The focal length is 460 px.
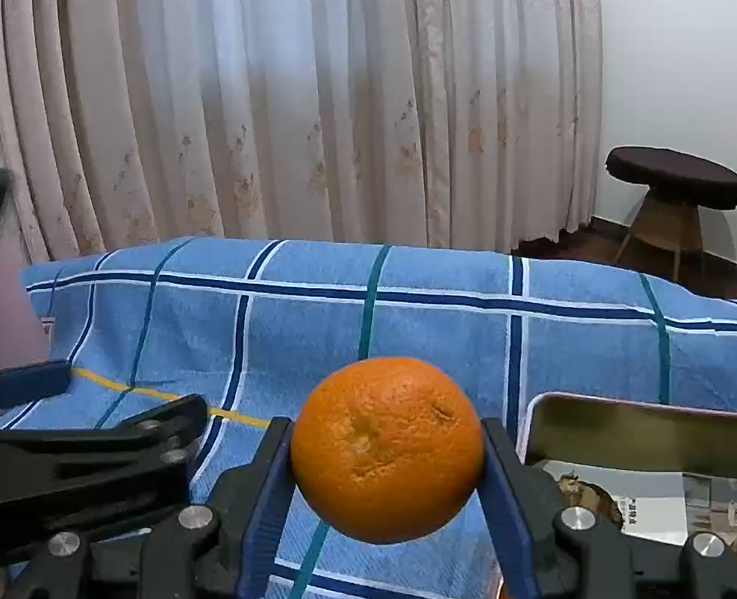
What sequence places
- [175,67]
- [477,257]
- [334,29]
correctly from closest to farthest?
[477,257], [175,67], [334,29]

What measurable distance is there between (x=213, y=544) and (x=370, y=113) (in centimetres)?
125.8

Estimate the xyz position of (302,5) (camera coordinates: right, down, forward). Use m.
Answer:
(-0.163, -0.702, 0.926)

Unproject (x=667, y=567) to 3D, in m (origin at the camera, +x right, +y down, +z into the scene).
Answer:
(0.053, 0.047, 0.058)

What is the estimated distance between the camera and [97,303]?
313 mm

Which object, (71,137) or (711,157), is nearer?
(71,137)

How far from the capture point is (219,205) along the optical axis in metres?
0.987

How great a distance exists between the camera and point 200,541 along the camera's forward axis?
0.219ft

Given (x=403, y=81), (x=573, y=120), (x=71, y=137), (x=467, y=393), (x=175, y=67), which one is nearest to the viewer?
(x=467, y=393)

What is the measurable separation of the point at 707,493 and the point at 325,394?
7.53 inches

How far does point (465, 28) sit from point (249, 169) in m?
0.875

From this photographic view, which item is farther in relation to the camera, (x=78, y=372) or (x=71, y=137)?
(x=71, y=137)

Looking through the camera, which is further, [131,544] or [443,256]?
[443,256]

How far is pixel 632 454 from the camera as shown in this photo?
17.6cm

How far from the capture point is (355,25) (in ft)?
3.482

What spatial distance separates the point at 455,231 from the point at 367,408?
1516 millimetres

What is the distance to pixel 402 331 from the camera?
0.237m

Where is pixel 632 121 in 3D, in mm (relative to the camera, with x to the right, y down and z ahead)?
(1336, -918, 1928)

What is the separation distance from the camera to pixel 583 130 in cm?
193.6

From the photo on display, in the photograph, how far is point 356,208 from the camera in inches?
49.69

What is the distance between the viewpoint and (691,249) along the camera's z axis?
157.6 cm

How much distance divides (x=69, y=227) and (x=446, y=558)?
877mm

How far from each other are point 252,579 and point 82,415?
246 mm
